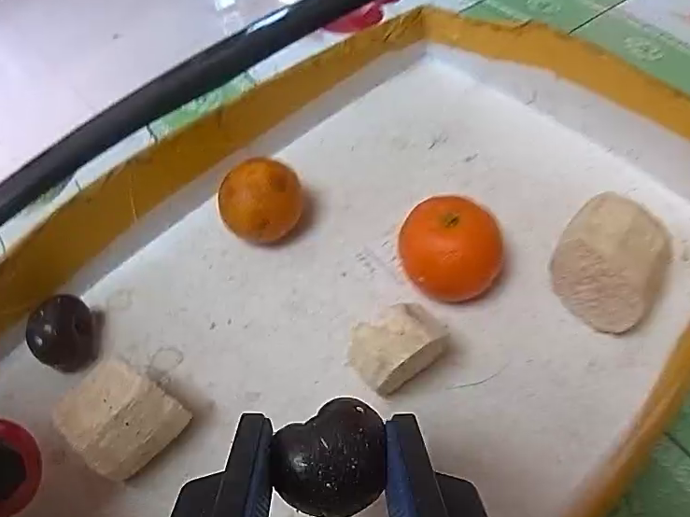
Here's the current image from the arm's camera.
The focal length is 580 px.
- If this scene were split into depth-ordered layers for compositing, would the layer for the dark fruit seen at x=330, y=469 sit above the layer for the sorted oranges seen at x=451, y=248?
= yes
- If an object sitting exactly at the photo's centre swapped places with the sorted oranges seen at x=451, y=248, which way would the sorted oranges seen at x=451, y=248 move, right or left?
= left
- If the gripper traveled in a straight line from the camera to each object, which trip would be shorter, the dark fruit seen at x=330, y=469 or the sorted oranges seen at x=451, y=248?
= the dark fruit
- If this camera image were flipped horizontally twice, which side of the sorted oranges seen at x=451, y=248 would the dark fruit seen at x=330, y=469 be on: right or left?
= left
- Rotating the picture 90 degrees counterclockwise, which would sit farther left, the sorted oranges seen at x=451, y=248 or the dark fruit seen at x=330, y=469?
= the sorted oranges
